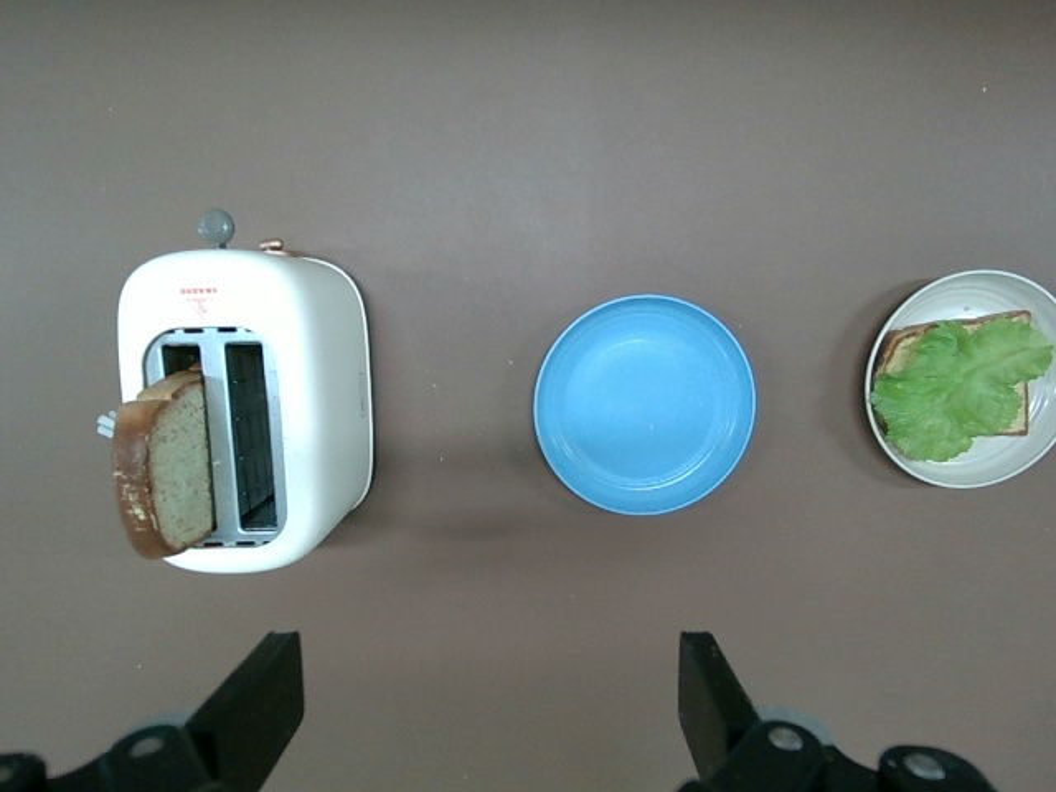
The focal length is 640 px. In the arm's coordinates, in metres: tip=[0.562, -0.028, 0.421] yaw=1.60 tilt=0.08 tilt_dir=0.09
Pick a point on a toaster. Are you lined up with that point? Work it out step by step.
Toaster: at (269, 320)
Going straight down, the gripper lands at: (519, 390)
Gap right in the picture ≈ -0.159 m
Gap up in the picture ≈ 0.075 m
Picture right, in the arm's axes = (cos(yaw), sin(yaw)) = (cos(1.60), sin(1.60)) = (-0.029, 1.000)
Picture up, in the arm's axes = (-sin(yaw), cos(yaw)) = (-1.000, -0.029)
Move = gap right × picture right + gap up × picture up = -0.159 × (-0.029, 1.000) + 0.075 × (-1.000, -0.029) = (-0.070, -0.161) m
Target = tip + move = (0.562, -0.028) + (-0.070, -0.161) = (0.492, -0.189) m
Length of the move = √((-0.070)² + (-0.161)²) = 0.176 m
Lined up (within 0.02 m)? 0.176 ≥ 0.02, so no
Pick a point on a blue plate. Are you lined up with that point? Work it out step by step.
Blue plate: at (647, 386)
Going straight down, the gripper lands at: (519, 390)
Gap right in the picture ≈ 0.116 m
Gap up in the picture ≈ 0.003 m
Picture right, in the arm's axes = (cos(yaw), sin(yaw)) = (cos(1.60), sin(1.60)) = (-0.029, 1.000)
Picture up, in the arm's axes = (-sin(yaw), cos(yaw)) = (-1.000, -0.029)
Move = gap right × picture right + gap up × picture up = 0.116 × (-0.029, 1.000) + 0.003 × (-1.000, -0.029) = (-0.006, 0.116) m
Target = tip + move = (0.562, -0.028) + (-0.006, 0.116) = (0.556, 0.088) m
Length of the move = √((-0.006)² + 0.116²) = 0.116 m
Lined up (within 0.02 m)? 0.116 ≥ 0.02, so no
